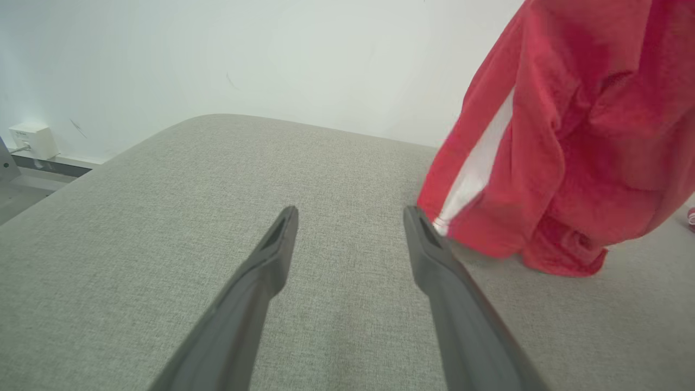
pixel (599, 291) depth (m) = 0.24
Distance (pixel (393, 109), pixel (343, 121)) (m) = 0.12
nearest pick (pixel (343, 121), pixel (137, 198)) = pixel (137, 198)
